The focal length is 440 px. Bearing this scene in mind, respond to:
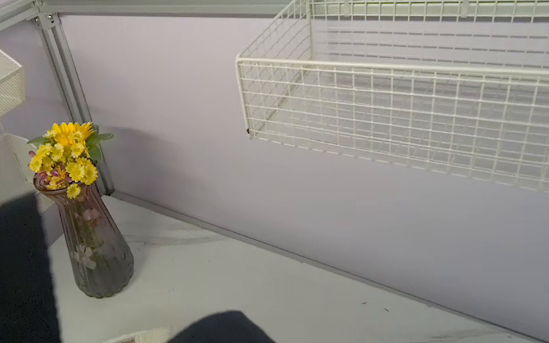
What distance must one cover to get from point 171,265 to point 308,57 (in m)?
0.399

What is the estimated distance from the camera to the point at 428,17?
463 mm

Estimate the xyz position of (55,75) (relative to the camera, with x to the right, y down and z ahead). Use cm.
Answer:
(-41.3, -17.1, 75.7)

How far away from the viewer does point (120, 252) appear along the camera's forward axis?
674mm

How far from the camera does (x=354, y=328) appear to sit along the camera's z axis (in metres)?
0.628

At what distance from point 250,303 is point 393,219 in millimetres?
224

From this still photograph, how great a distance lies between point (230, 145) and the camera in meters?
0.690

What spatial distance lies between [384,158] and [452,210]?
0.309 feet

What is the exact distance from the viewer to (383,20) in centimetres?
48.1

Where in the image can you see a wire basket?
[470, 86]

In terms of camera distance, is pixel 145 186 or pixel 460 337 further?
pixel 145 186

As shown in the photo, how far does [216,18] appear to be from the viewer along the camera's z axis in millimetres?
571

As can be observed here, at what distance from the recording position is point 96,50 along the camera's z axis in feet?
2.326

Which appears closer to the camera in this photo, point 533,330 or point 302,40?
point 302,40

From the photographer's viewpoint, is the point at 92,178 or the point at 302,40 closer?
the point at 302,40

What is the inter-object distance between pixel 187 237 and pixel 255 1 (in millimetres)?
410

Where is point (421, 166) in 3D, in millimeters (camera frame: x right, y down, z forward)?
(160, -6, 569)

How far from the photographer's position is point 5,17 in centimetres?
63.3
